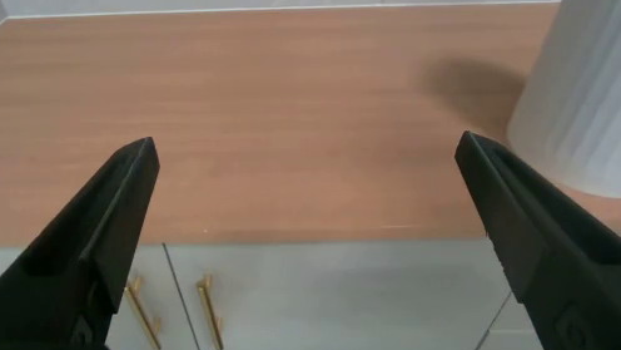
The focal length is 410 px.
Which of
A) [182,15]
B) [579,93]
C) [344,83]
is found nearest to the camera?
[579,93]

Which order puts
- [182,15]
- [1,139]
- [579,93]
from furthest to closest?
1. [182,15]
2. [1,139]
3. [579,93]

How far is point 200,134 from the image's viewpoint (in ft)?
1.624

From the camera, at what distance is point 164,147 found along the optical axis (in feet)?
1.550

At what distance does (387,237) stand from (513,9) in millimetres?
712

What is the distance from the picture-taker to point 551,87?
41.7 cm

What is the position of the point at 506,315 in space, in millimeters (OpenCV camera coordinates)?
(257, 184, 551)

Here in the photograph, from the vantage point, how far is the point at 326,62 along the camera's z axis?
66.0cm

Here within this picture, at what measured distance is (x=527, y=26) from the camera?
2.634 feet

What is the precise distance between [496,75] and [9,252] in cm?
67.9

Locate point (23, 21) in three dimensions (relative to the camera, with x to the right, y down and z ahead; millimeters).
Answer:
(-588, -313, 769)

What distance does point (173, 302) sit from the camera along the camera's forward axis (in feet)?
1.513

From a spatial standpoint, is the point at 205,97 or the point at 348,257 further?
the point at 205,97

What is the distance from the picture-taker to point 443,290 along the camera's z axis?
0.483 m

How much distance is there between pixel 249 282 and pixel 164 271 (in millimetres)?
91

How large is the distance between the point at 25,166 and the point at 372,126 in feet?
1.374

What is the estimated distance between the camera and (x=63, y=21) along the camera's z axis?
0.772 meters

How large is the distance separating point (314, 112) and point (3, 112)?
16.93 inches

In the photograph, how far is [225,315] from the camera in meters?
0.491

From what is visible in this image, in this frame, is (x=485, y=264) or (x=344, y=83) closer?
(x=485, y=264)

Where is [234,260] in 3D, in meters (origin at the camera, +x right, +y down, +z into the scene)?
(-0.076, 0.085, 0.401)

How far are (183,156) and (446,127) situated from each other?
330 millimetres

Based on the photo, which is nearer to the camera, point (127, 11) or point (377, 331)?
point (377, 331)
